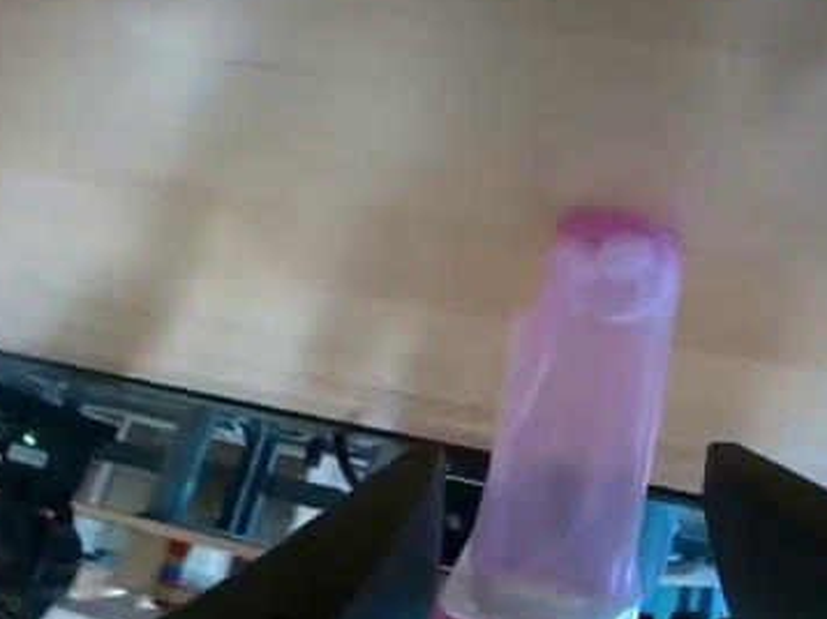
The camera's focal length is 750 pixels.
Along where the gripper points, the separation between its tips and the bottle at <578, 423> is 0.7 centimeters.
